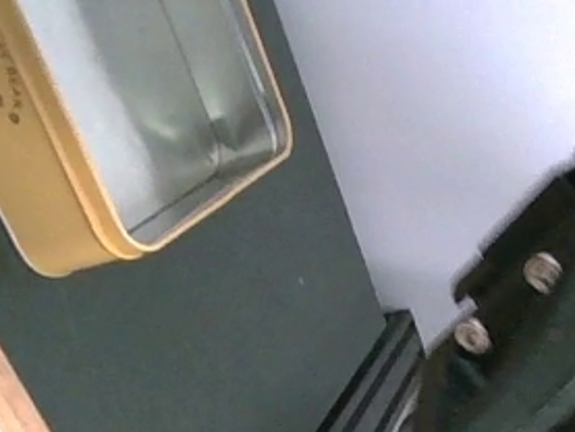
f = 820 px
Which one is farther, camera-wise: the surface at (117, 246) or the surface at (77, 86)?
The surface at (77, 86)
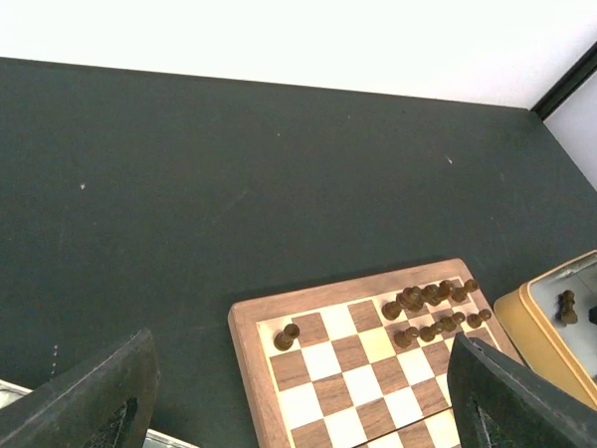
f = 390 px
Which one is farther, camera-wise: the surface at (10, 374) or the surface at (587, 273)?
The surface at (587, 273)
